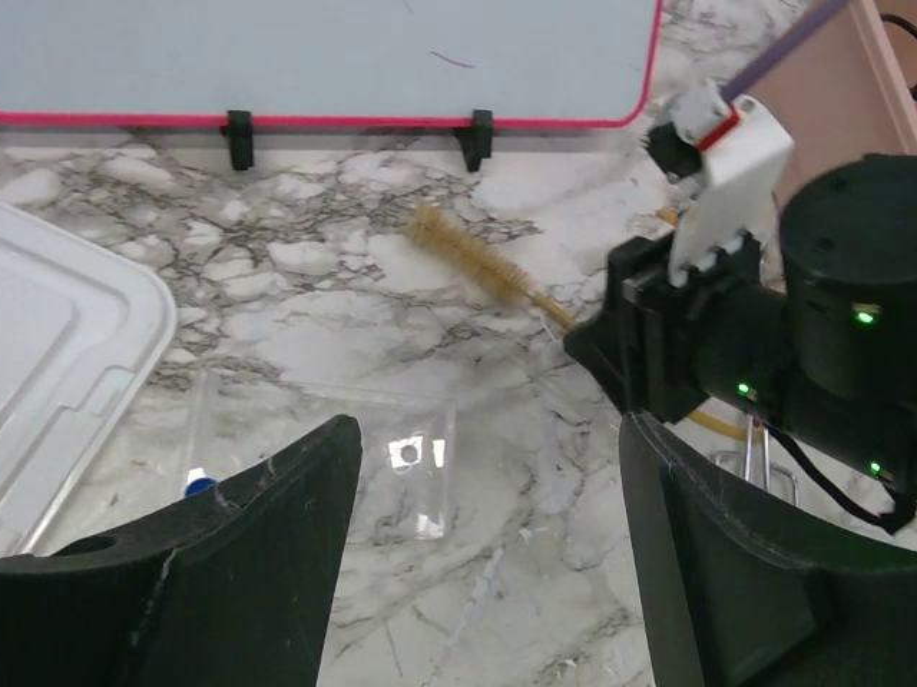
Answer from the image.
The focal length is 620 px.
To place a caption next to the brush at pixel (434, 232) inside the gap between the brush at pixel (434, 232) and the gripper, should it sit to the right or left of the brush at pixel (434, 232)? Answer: Right
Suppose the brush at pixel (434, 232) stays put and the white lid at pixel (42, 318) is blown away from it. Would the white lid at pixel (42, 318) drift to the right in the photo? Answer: No
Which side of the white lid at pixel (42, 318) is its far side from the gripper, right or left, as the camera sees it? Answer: Left
